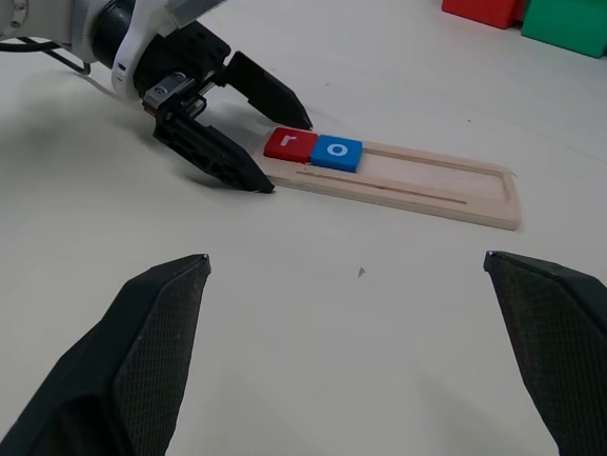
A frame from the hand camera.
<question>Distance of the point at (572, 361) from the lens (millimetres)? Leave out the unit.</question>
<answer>70</answer>
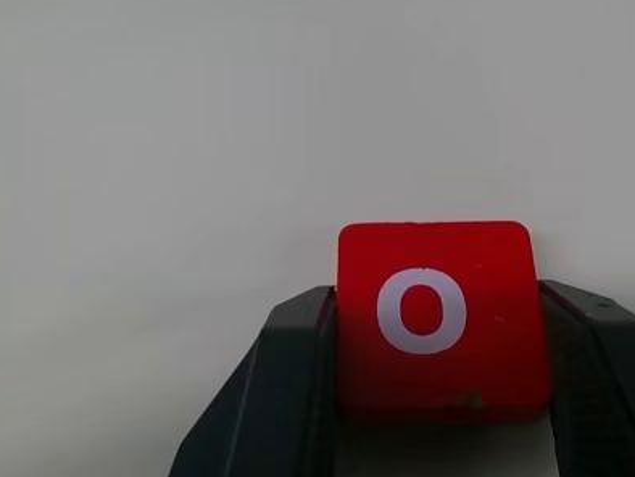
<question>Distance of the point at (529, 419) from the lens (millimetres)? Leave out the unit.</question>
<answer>86</answer>
